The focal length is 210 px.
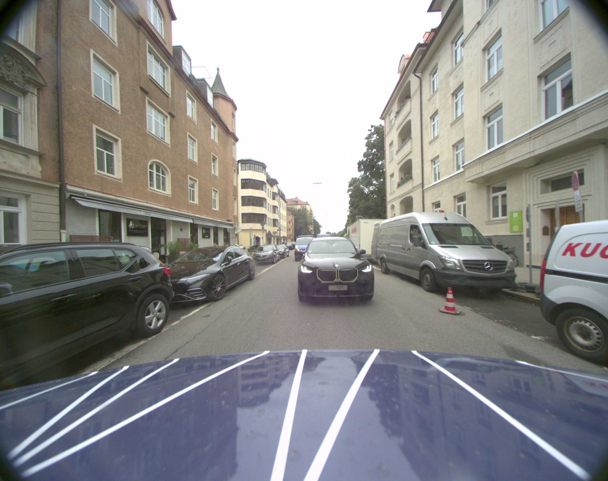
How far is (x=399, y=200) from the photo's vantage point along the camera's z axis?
2462cm

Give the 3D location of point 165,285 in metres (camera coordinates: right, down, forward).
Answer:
(-2.73, 0.83, 4.16)

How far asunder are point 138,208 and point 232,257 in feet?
24.3

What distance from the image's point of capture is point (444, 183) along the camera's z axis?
624 inches

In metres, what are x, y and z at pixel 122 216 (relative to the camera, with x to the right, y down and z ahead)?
(-9.27, -1.35, 10.81)

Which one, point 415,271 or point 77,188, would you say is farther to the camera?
point 77,188

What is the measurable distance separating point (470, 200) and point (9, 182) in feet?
68.1

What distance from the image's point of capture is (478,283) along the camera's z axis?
5.27 m

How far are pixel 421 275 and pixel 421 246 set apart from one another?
90 centimetres

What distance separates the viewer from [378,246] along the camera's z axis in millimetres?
10611

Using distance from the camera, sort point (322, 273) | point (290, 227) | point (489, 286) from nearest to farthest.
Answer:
point (322, 273) < point (489, 286) < point (290, 227)

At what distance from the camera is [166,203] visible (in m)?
14.0

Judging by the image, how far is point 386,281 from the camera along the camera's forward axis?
8.70 metres

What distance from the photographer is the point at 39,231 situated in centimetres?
750

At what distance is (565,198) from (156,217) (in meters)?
19.4

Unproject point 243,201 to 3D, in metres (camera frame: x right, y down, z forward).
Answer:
(-11.52, -7.76, 39.88)

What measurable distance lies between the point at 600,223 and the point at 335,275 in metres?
9.57

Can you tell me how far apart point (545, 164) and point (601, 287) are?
32.8 feet

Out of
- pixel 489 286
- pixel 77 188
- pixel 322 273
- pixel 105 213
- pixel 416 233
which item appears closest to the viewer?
pixel 322 273

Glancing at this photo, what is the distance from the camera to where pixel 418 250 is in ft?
21.3

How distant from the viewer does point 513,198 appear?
10.4 metres

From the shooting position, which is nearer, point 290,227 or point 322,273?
point 322,273

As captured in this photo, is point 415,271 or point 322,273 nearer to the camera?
point 322,273
